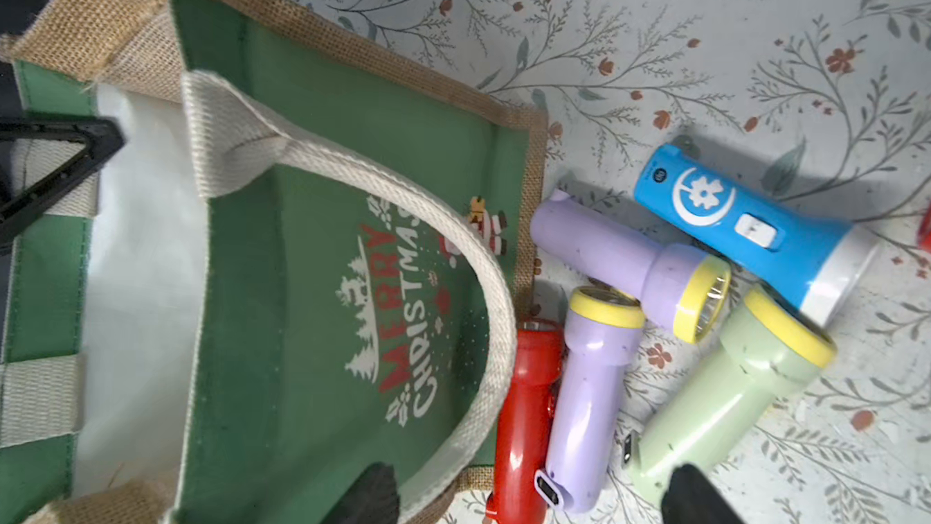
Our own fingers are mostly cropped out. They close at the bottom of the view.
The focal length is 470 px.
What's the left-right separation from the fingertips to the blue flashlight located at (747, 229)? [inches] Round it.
4 inches to the right.
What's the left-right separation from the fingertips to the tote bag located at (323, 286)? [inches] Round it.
3 inches to the left.
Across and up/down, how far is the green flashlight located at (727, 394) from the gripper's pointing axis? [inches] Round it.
It's 4 inches to the right and 3 inches down in the gripper's frame.
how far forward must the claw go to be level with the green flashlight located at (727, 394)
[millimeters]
106 millimeters forward.
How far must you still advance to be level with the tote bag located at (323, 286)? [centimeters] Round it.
9 centimeters from the fingertips.
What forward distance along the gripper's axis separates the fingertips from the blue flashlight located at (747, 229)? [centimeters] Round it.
14 centimeters or so.
